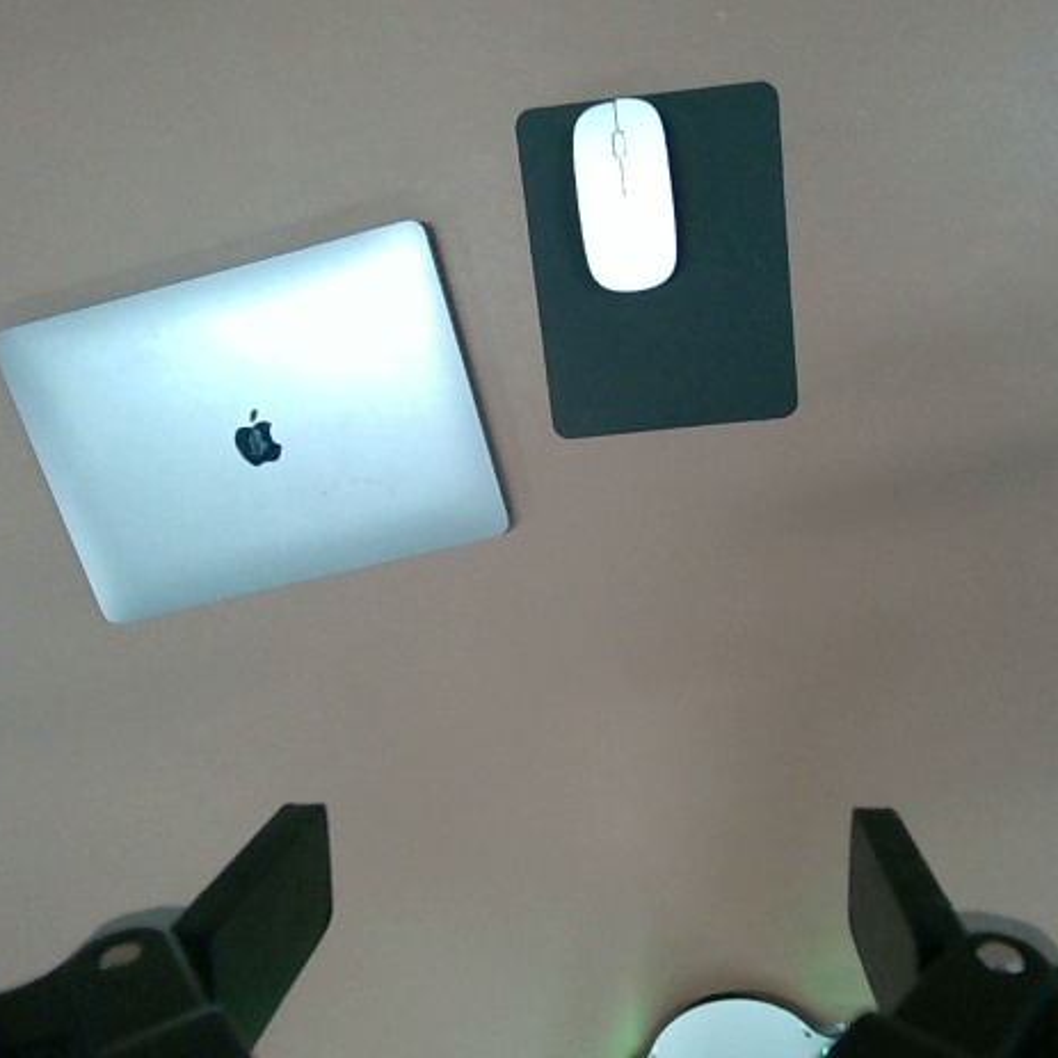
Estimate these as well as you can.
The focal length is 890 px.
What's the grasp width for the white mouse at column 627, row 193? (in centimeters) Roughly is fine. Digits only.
6
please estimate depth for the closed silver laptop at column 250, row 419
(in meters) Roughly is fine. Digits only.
0.60
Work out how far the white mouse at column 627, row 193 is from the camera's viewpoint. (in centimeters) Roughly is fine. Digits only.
54
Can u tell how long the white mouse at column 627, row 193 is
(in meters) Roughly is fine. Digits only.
0.11
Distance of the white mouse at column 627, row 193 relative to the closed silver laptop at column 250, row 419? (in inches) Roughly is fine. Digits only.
12
